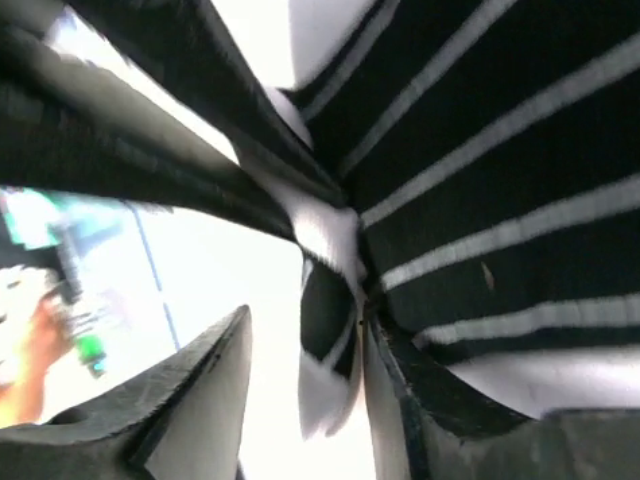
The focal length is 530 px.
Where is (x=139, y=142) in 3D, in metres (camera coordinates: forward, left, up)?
(0.093, 0.031, 0.017)

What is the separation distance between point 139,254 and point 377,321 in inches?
11.98

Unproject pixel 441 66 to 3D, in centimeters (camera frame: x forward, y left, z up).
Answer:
(10.7, -2.4, 3.5)

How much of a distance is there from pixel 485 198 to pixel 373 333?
3.9cm

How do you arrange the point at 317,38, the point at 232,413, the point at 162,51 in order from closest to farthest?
the point at 162,51 < the point at 232,413 < the point at 317,38

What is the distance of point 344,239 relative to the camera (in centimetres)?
13.6

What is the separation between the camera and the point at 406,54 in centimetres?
11.4

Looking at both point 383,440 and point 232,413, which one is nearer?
point 383,440

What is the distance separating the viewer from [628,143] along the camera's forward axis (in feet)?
0.263

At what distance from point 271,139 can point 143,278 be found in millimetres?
323

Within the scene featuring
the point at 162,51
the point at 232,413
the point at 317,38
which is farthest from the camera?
the point at 317,38

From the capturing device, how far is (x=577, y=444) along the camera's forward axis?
32mm

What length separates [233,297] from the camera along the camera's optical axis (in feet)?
0.825

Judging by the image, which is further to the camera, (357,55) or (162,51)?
(357,55)

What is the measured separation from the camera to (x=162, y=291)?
1.201 feet

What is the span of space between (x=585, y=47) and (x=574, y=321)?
1.90 inches

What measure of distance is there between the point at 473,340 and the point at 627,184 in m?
0.052

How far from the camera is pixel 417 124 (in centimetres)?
11.7

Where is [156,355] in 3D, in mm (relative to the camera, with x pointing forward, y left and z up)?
(455, 141, -99)

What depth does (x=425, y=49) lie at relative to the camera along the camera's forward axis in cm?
10.9

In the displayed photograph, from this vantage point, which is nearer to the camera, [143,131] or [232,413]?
[143,131]

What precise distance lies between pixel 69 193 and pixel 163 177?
1.7 centimetres

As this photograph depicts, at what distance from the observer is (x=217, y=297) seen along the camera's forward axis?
0.892ft
